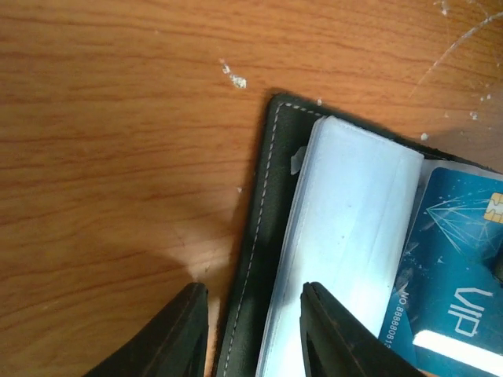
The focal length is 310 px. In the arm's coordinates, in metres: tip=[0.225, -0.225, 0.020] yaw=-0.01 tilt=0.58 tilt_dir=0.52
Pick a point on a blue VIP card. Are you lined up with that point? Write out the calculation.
Blue VIP card: at (442, 323)
Going straight down, the gripper lands at: (241, 291)
Gap right in the image ≈ 0.074 m
Gap up in the image ≈ -0.021 m
Image right, in the arm's axes = (cos(yaw), sin(yaw)) = (cos(-0.01), sin(-0.01)) = (1.000, -0.010)
Image up, in the arm's axes = (-sin(yaw), cos(yaw)) = (0.010, 1.000)
Move = gap right · image right + gap up · image up = 0.074 · (1.000, -0.010) + (-0.021) · (0.010, 1.000) = (0.074, -0.022) m
Target = tip + move = (0.225, -0.225) + (0.074, -0.022) = (0.299, -0.247) m
Distance to move = √(0.074² + (-0.022)²) = 0.077 m
Lined up (within 0.02 m)? 0.077 ≥ 0.02, so no
